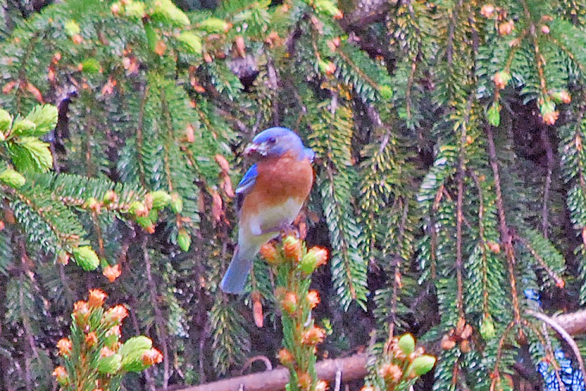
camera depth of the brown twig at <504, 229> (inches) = 37
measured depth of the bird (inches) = 42
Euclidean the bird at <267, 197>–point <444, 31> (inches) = 10
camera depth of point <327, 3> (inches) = 36
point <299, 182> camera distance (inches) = 39
